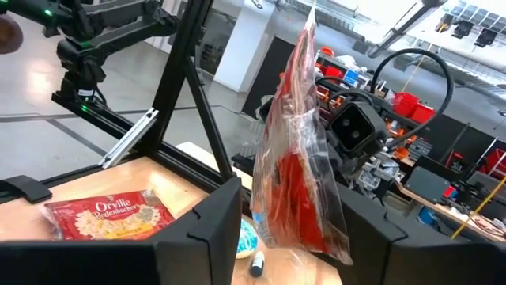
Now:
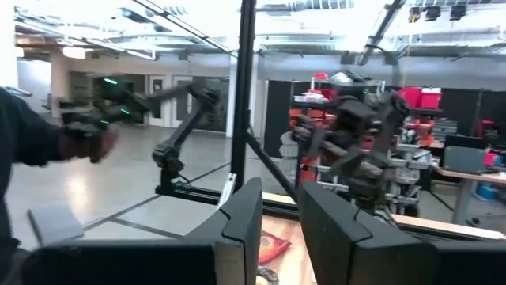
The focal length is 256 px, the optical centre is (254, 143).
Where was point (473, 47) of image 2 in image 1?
[481, 80]
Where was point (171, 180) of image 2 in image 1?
[80, 91]
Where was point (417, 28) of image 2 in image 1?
[440, 40]
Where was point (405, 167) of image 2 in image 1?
[370, 172]
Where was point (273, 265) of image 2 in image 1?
hidden
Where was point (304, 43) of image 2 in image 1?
[325, 11]
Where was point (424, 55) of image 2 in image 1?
[433, 71]
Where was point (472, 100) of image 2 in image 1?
[456, 130]
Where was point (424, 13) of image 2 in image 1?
[455, 26]
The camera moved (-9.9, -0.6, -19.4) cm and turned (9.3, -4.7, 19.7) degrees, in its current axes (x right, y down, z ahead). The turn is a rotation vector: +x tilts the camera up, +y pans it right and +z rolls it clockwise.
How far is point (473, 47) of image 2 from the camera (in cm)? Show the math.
Match in image 1: (481, 80)
Lens distortion: small
Corrected for the turn = (481, 80) rotated by (-9.3, 4.7, -19.7) degrees = (478, 42)
Parallax in x = 478 - 473 = 5 px, too small to triangulate
Estimated depth ≈ 403.3 cm
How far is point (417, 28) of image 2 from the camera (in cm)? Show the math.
Match in image 1: (440, 40)
Lens distortion: small
Corrected for the turn = (440, 40) rotated by (-9.3, 4.7, -19.7) degrees = (420, 23)
Parallax in y = 23 - 28 = -5 px, too small to triangulate
Estimated depth ≈ 385.4 cm
